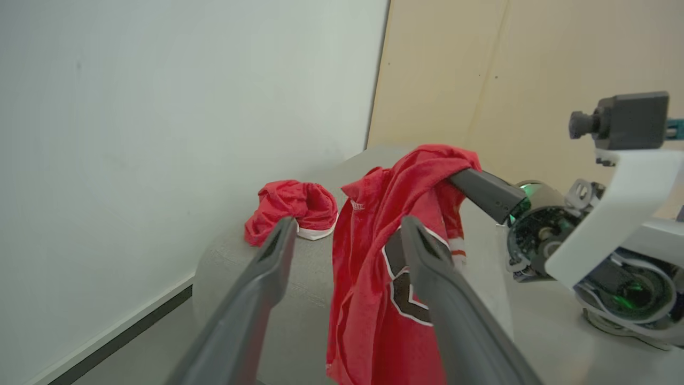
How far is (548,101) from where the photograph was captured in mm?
1033

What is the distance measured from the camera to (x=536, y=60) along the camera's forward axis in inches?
39.88

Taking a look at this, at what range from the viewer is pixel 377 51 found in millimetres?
1446

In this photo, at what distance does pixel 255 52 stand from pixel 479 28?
3.244ft

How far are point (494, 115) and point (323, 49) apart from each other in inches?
31.00

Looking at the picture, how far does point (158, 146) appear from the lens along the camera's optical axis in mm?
558

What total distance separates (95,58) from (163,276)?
49.9 cm

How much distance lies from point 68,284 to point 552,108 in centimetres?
159.2

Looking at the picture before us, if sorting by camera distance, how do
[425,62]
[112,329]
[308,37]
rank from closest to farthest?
[112,329] < [308,37] < [425,62]

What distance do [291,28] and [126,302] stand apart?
880mm

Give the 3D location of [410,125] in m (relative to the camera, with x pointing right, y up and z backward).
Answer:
(0.372, 0.426, -1.414)

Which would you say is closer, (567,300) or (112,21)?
(112,21)

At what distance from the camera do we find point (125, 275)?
1.863 feet

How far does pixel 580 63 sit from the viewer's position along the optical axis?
3.064 feet

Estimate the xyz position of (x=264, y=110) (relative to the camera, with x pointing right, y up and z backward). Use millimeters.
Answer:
(-243, 294, -816)

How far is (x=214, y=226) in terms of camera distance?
767 mm

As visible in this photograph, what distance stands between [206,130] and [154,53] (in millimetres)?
195

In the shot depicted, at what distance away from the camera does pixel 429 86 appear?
49.65 inches

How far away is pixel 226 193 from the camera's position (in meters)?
0.776

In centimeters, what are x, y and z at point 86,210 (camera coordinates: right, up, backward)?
(-47.8, -1.2, -46.8)

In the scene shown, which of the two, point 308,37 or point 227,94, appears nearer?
point 227,94

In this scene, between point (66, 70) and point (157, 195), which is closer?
point (66, 70)

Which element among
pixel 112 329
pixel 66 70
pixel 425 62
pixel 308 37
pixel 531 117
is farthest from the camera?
pixel 425 62
